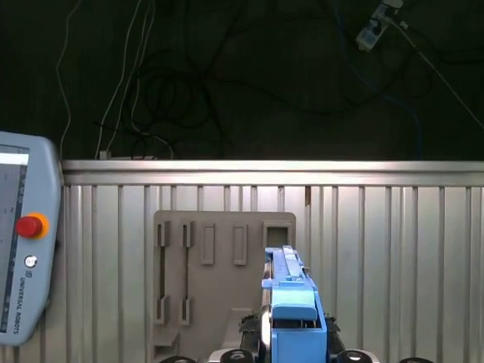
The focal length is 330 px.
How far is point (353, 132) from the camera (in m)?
1.303
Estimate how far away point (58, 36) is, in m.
1.362
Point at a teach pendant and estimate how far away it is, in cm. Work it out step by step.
Location: (18, 252)
Edges: (29, 135), (29, 338)
Apparent size = 338 - 135 = 203 px
Real size ≈ 28.3 cm
Distance = focal length * real size / apparent size = 330 * 28.3 / 203 = 46.0 cm
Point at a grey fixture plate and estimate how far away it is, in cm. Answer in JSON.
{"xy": [207, 285], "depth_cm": 48.2}
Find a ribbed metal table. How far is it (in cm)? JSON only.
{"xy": [415, 252], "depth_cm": 48.9}
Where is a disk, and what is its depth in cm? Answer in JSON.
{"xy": [290, 305], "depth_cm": 12.6}
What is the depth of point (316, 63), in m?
1.296
